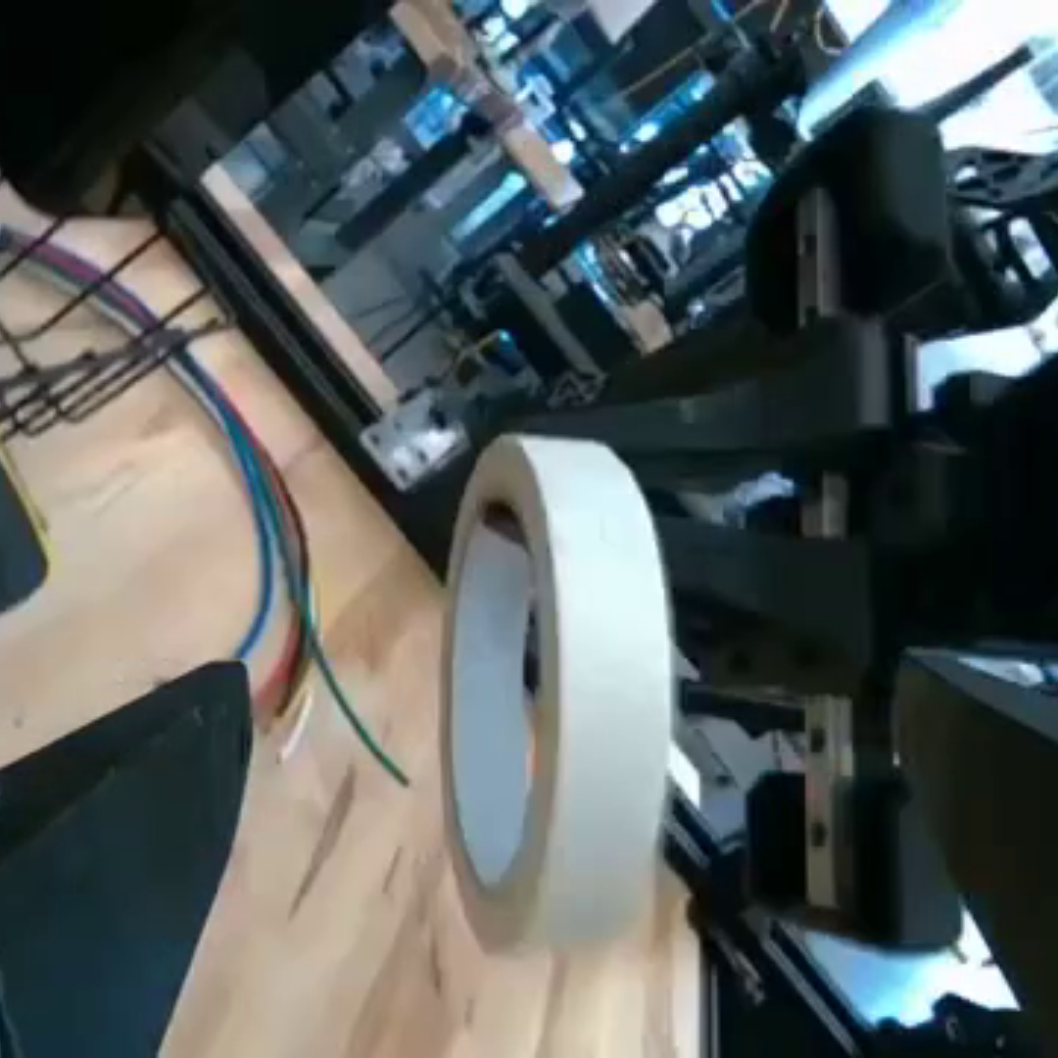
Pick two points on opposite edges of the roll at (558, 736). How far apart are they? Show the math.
Real size ≈ 8.7 cm
Endpoints: (558, 442), (558, 947)
Size in the image = 947 − 442 = 505 px
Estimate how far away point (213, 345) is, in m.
0.62
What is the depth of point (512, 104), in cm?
228.8
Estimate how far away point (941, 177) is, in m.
0.21
